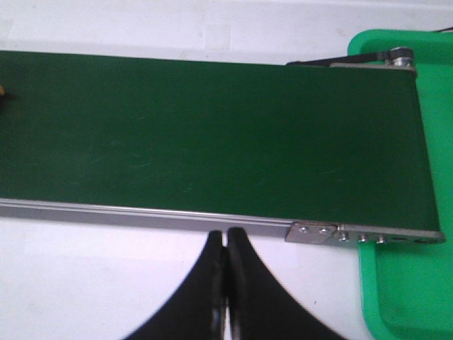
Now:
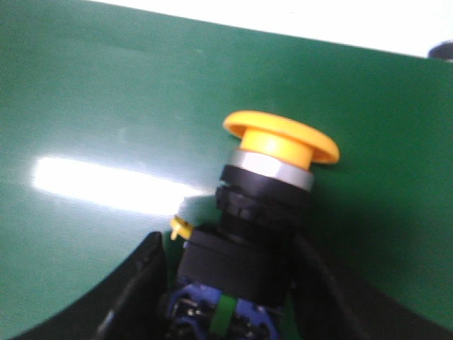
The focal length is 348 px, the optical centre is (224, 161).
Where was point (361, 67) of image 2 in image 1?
[239, 67]
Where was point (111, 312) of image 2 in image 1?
on the gripper
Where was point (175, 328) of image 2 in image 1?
on the gripper
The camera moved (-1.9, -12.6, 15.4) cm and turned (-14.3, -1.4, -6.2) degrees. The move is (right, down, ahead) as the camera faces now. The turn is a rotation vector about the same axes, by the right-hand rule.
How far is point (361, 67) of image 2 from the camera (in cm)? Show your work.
Same point in image 1: (239, 67)
Lens distortion: small
With the camera's turn undone = (239, 67) rotated by (14.3, 1.4, 6.2) degrees = (266, -32)
Disparity in y = -32 - 67 = -99 px
Pixels from centre = -32 - 161 = -193 px
Depth = (focal length * move down - pixels from centre * move ahead) / disparity = (348 * (-12.6) - (-193) * 15.4) / (-99) = (-4384.8 - (-2972.2)) / (-99) = -1412.6 / (-99) = 14.3 cm
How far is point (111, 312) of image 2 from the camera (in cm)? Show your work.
Same point in image 1: it moves with the camera, so can't triangulate
Estimated depth: about 6.9 cm
